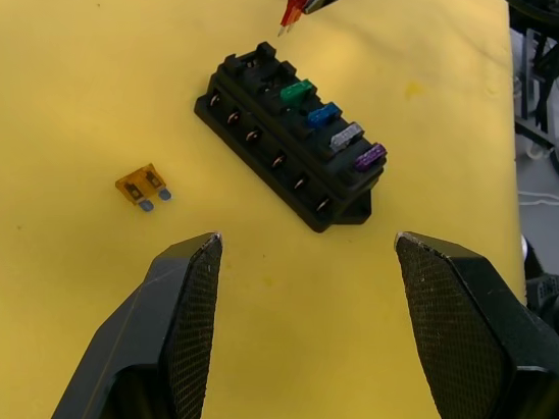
Prompt: I need to know which of the spot at pixel (247, 185) and the orange fuse @ (143, 187) is farther from the camera.
Response: The spot at pixel (247, 185) is farther.

Prompt: Relative to the camera, is the spot at pixel (197, 280) farther off than the spot at pixel (245, 90)? (yes/no)
Response: No

Prompt: For this image, determine the depth of the fuse box @ (293, 143).
Response: 19.1 cm.

